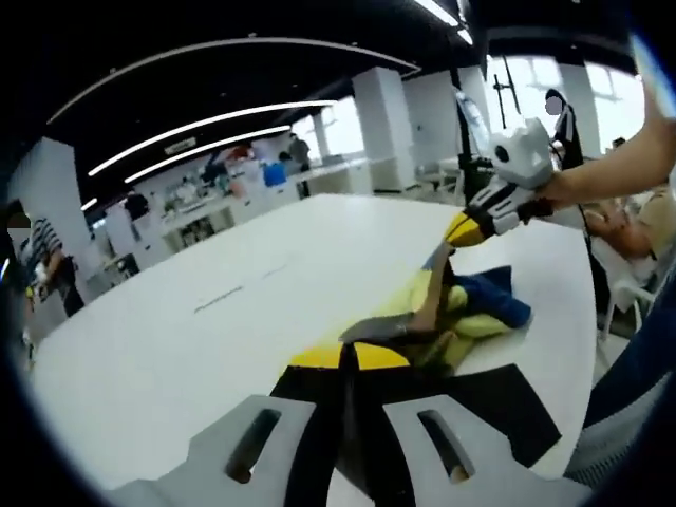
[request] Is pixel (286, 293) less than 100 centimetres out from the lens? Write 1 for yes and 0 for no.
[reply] 1
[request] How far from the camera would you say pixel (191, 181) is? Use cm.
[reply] 422.3
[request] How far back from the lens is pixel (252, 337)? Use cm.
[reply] 28.9
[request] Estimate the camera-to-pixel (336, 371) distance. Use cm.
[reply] 8.2
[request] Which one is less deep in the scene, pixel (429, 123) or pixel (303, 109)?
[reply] pixel (429, 123)
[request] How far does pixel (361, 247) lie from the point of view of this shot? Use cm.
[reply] 49.2
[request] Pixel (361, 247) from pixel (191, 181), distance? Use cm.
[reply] 554.6
